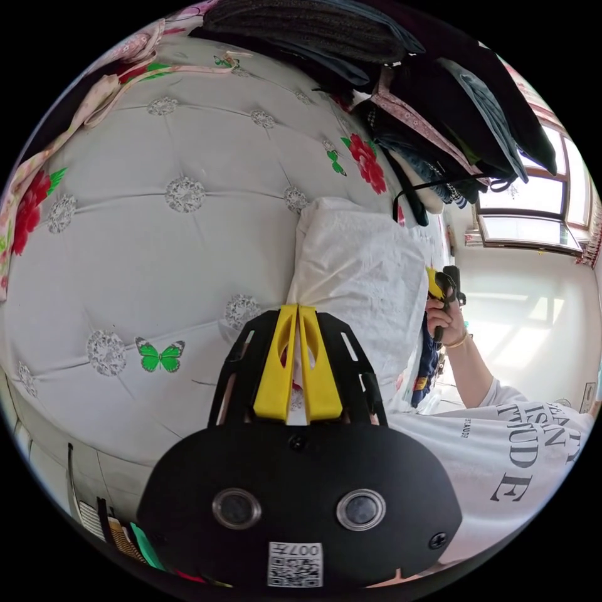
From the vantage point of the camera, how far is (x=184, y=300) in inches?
6.43

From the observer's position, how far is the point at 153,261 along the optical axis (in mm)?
138

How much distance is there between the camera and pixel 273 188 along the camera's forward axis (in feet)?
0.724

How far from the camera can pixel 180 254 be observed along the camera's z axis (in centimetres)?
15.7

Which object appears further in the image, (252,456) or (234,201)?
(234,201)

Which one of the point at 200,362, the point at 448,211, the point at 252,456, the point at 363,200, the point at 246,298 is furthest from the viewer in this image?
the point at 448,211

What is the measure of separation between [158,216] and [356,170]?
0.444 m

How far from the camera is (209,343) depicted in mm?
183

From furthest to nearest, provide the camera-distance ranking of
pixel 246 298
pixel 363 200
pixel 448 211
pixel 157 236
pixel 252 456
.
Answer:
pixel 448 211 > pixel 363 200 > pixel 246 298 > pixel 157 236 > pixel 252 456

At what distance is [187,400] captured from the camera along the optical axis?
0.526 ft

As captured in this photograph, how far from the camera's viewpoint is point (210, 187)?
0.544ft

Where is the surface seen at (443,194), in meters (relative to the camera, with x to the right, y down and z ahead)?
(0.587, -0.468, 0.503)

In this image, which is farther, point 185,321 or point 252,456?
point 185,321

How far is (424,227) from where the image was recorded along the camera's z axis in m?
0.847

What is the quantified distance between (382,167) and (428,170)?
0.185 m

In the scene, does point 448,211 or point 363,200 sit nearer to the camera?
point 363,200

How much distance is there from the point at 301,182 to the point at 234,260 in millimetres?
179

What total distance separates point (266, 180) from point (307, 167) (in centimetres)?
10.1

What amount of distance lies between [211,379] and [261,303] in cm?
11.6

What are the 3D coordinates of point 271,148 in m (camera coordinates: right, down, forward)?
(-0.051, -0.246, 0.208)

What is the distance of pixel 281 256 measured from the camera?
0.241m

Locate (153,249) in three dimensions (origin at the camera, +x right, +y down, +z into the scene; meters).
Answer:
(-0.154, -0.058, 0.137)
